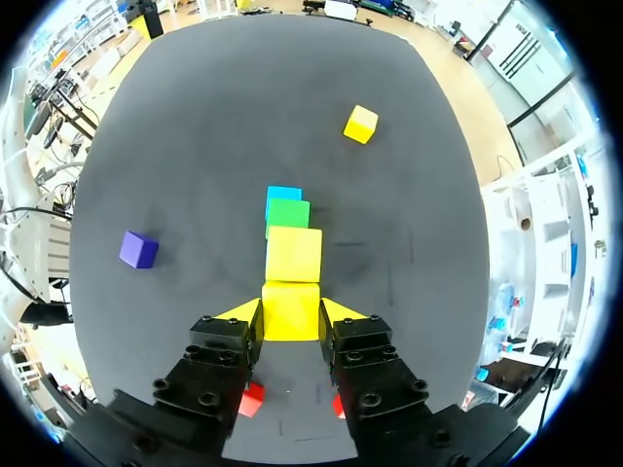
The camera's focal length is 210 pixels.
- more remote of the yellow cube @ column 291, row 303 and the spot at column 246, row 61: the spot at column 246, row 61
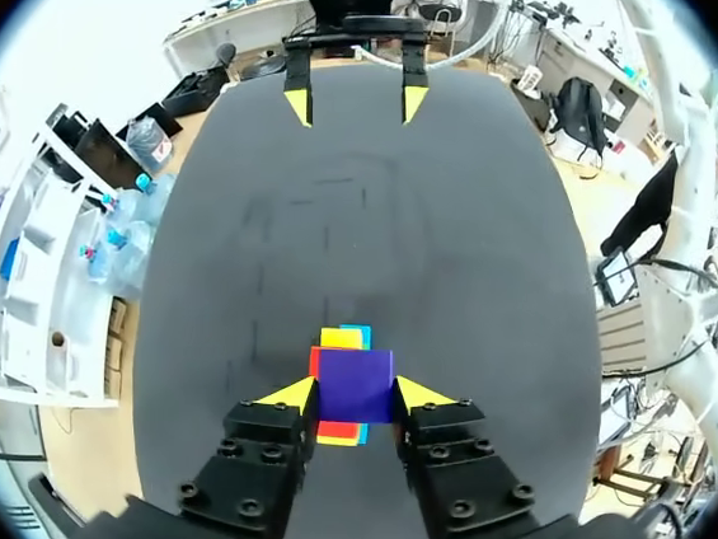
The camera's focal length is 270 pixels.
- more remote of the purple cube @ column 356, row 383 and the spot at column 543, row 165: the spot at column 543, row 165
